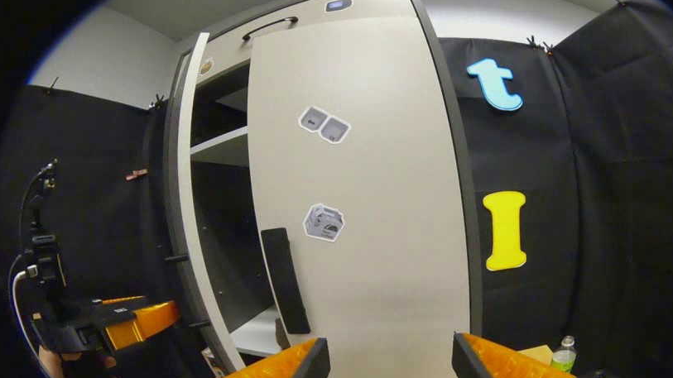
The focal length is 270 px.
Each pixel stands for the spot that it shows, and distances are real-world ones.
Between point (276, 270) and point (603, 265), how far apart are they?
41.24 inches

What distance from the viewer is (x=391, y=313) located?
309mm

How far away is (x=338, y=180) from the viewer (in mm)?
336

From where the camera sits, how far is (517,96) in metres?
0.792

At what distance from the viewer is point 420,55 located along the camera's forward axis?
31.8 cm

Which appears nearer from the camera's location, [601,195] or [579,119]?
[601,195]

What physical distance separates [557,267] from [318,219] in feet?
3.187

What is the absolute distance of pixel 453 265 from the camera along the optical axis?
29.1cm

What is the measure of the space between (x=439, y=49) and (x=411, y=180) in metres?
0.228

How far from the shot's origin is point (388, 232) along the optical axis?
316 millimetres

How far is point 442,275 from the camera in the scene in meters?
0.294

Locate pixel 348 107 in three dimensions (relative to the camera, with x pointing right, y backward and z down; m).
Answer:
(0.013, -0.338, -0.124)

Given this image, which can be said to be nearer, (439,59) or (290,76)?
(439,59)

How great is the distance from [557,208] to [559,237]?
5.20 inches

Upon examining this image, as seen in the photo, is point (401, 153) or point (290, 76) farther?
point (290, 76)

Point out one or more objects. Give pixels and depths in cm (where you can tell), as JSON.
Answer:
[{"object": "shoe cabinet", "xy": [314, 6]}, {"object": "bottle", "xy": [562, 354], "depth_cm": 31.6}]

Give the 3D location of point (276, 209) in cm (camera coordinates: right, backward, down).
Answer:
(-8.4, -35.8, 3.1)

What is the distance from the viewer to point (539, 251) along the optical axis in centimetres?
73.6
